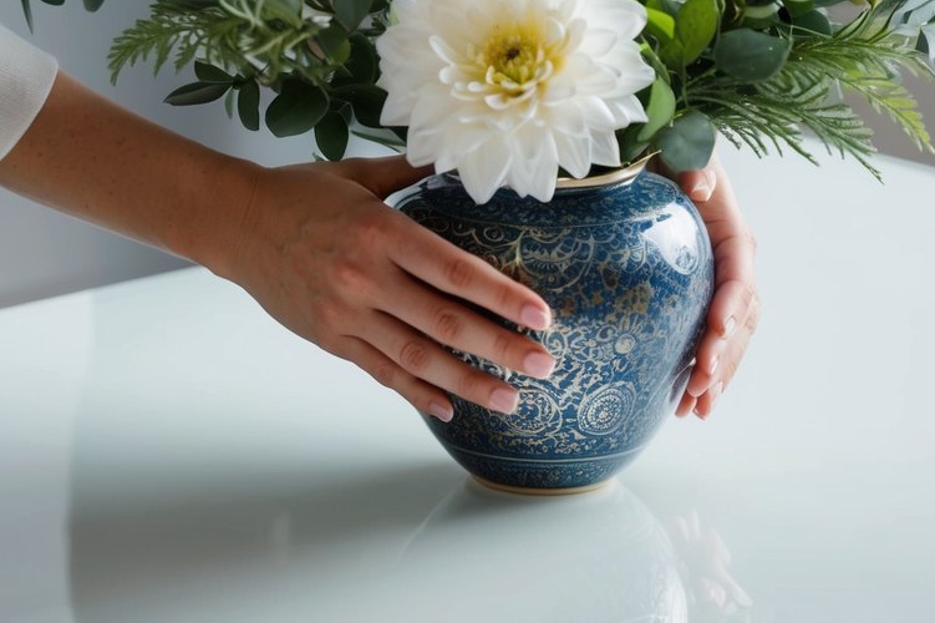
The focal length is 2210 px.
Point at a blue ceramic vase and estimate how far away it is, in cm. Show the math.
Position in the image: (596, 329)
Endpoints: (557, 492), (599, 177)
Span in pixels = √((599 - 557)² + (492 - 177)²) = 318 px
Actual span ≈ 17.0 cm
Depth = focal length · actual span / span in pixels = 2210 · 17.0 / 318 = 118.1 cm
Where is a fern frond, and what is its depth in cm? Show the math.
Position in the image: (220, 40)
Endpoints: (116, 38), (330, 67)
Span in pixels = √((330 - 116)² + (67 - 38)²) = 216 px
Actual span ≈ 11.3 cm
Depth = focal length · actual span / span in pixels = 2210 · 11.3 / 216 = 115.6 cm
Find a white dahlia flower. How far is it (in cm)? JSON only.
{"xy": [512, 62], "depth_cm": 108.9}
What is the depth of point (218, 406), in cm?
140.4
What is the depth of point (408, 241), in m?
1.158
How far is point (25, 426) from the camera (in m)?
1.379
